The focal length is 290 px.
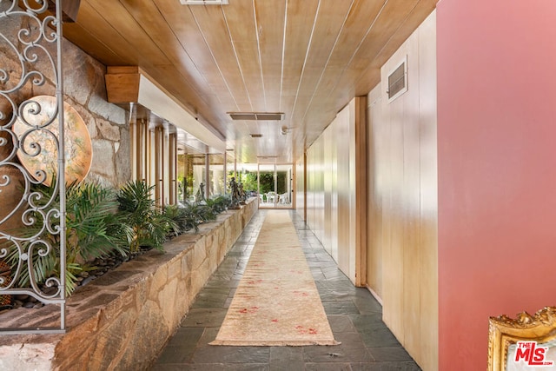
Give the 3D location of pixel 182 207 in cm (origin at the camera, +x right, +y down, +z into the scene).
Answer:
(-139, 31, 420)

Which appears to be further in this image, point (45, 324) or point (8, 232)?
point (8, 232)

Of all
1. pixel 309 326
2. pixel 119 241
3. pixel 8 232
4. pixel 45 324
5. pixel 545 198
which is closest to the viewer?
pixel 545 198

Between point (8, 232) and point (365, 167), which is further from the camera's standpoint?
point (365, 167)

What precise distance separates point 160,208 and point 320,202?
3655mm

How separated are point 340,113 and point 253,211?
22.4ft

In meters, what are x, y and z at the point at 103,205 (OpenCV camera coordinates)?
(-1.11, 0.13, 1.86)

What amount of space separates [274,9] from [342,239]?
10.8ft

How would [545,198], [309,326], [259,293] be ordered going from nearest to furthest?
[545,198], [309,326], [259,293]

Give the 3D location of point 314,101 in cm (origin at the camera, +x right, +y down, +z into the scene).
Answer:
(44, -104, 358)

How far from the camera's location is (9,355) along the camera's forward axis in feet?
3.80

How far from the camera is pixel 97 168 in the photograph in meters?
2.36

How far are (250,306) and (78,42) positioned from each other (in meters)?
2.66

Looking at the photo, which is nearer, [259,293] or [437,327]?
[437,327]

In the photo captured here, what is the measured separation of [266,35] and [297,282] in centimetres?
282

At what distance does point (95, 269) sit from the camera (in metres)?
1.93

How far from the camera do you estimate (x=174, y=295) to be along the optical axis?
2.46 metres

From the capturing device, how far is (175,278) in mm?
2482

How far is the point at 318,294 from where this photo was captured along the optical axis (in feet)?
10.8

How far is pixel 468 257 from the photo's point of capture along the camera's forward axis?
4.79 ft

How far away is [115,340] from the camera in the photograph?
5.13 ft

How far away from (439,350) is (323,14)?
6.97 feet

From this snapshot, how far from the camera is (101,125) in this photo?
2398 mm
